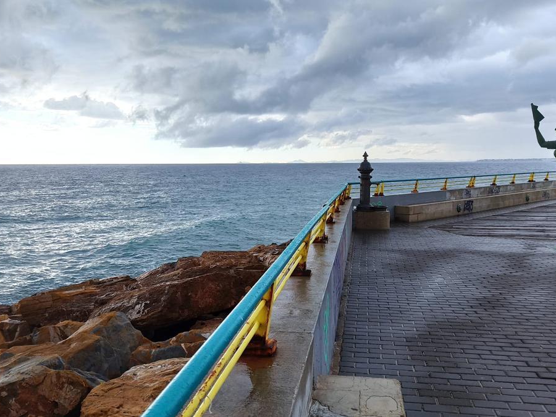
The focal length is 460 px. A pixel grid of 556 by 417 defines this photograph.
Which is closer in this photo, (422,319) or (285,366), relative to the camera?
(285,366)

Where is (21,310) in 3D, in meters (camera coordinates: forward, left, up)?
(11.79, 6.55, -2.61)

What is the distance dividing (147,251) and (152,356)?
88.8 ft

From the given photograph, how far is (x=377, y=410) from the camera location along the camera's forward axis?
3.26 meters

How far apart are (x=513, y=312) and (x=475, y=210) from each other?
45.0ft

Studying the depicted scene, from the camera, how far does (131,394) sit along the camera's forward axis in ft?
12.6

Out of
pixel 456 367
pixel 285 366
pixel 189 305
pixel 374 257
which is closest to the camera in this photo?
pixel 285 366

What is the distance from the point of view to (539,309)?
6.71 m

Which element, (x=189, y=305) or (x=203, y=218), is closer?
(x=189, y=305)

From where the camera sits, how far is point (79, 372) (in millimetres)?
5248

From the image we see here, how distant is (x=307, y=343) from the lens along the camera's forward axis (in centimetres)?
320

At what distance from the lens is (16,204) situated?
67.8 m

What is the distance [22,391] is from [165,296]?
4.33 m

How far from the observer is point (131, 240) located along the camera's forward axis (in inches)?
1408

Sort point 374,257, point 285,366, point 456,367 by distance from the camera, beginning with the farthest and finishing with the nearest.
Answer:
point 374,257 → point 456,367 → point 285,366

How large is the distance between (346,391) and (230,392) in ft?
4.55

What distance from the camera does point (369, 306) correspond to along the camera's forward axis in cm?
693

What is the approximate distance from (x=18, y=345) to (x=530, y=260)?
1052cm

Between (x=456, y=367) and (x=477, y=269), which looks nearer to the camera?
(x=456, y=367)

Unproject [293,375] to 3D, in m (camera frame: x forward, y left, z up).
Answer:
(2.70, -0.09, -0.99)

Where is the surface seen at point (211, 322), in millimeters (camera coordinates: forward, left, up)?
(8138, 1177, -2019)

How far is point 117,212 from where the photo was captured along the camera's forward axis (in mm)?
56722

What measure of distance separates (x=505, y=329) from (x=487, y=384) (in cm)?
168
